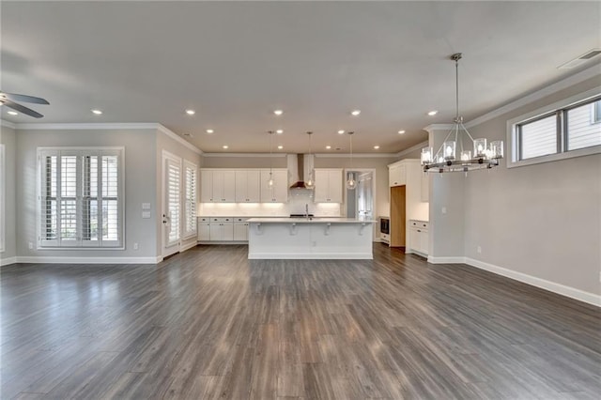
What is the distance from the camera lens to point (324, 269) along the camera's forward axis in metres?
5.60

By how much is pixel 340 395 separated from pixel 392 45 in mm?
3264

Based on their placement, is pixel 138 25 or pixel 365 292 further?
pixel 365 292

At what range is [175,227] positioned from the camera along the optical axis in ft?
22.9

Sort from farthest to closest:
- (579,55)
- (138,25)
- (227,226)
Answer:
(227,226)
(579,55)
(138,25)

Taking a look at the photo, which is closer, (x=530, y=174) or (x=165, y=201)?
(x=530, y=174)

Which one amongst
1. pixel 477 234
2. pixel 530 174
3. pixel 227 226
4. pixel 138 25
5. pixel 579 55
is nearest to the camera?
pixel 138 25

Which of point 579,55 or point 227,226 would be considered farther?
point 227,226

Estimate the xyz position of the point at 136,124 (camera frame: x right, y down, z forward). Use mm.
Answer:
(-3549, -1637, 5891)

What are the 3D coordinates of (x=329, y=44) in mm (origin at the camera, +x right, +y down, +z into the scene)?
(305, -1655, 2896)

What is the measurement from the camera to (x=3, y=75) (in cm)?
357

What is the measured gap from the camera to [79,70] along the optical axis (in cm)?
350

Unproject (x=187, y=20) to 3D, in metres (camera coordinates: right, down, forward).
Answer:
(-1.05, -1.67, 2.52)

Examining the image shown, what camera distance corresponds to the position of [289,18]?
8.17 ft

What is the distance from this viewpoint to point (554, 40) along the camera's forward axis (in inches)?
112

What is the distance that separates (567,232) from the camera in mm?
3869

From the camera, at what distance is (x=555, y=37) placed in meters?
2.79

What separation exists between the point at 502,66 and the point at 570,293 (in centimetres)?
327

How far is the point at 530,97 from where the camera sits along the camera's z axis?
438 centimetres

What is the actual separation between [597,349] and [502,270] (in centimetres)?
269

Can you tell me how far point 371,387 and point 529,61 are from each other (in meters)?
4.01

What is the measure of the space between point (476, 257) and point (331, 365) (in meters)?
4.86

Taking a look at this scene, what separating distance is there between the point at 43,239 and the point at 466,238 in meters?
9.24
